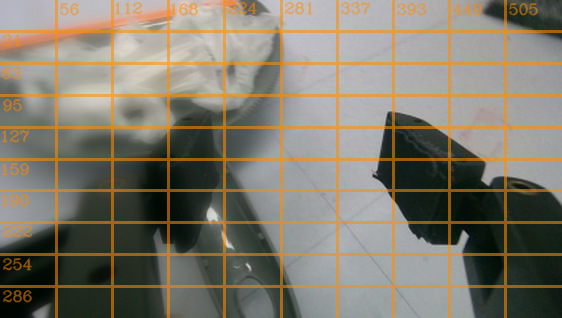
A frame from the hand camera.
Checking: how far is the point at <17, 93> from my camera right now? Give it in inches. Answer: 6.1in.
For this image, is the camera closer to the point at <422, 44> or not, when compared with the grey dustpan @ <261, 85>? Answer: No.
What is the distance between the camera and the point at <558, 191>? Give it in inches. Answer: 7.4in.
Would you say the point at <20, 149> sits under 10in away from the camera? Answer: Yes.
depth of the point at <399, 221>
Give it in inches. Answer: 6.5in.
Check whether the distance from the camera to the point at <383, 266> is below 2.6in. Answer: No.
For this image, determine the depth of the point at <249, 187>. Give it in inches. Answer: 6.5in.
